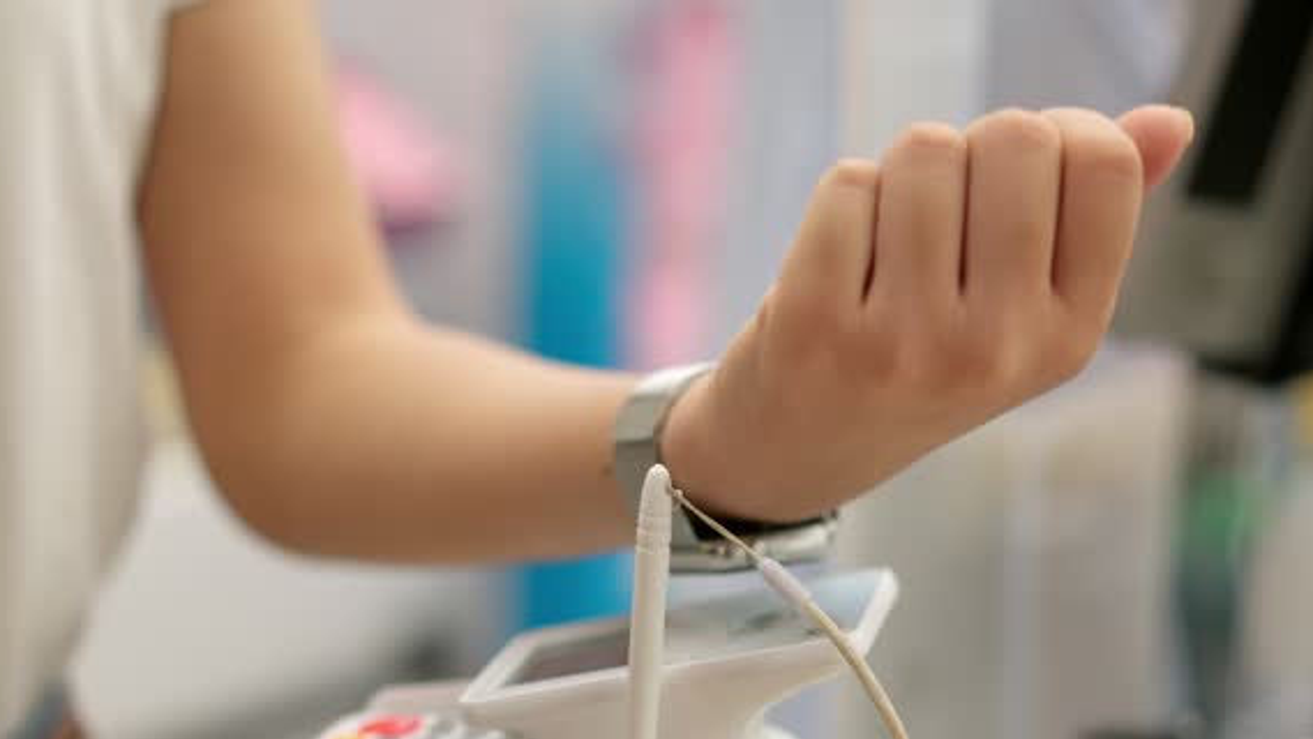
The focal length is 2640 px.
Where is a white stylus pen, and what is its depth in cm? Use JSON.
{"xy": [644, 663], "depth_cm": 66.3}
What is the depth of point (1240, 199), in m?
1.146
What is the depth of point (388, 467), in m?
0.861
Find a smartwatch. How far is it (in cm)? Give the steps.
Position in the image: (686, 527)
Endpoints: (624, 402), (785, 562)
Apparent size = √((785 - 624)² + (562 - 402)²) = 227 px
Actual size ≈ 6.3 cm
Depth = focal length × actual size / apparent size = 2640 × 6.3 / 227 = 73.3 cm
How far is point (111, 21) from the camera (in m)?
0.875
